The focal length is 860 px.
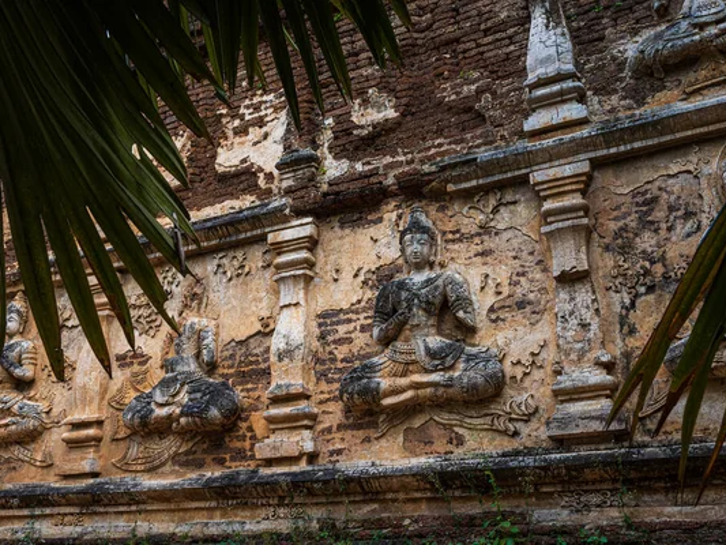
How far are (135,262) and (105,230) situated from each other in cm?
14

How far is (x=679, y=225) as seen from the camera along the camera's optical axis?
5.75 meters

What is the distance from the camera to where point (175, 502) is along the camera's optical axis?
661cm

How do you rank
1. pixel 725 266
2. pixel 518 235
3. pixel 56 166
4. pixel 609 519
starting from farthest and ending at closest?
pixel 518 235 → pixel 609 519 → pixel 56 166 → pixel 725 266

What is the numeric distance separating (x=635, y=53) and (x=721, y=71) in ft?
2.05

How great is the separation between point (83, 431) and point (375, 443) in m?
2.70

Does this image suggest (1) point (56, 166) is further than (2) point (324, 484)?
No

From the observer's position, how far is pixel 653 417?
5351 mm

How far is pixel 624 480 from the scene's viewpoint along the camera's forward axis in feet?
16.7

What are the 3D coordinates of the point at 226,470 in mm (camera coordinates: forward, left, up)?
(6577, 1038, -1510)

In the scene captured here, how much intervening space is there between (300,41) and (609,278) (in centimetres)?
331

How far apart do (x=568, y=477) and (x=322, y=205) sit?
2.96m

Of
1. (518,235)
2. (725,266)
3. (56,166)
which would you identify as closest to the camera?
(725,266)

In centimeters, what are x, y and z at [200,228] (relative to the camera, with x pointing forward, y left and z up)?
(742, 139, 38)

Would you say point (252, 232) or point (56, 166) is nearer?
point (56, 166)

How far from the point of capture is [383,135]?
281 inches

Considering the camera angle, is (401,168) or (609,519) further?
(401,168)

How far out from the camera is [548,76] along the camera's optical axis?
20.9 ft

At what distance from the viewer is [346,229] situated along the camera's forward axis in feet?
22.8

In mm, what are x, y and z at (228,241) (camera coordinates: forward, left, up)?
(7389, 1155, 263)

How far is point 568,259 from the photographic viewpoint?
5864 mm

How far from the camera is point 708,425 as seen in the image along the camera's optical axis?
5.15m

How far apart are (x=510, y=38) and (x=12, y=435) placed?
5472 millimetres
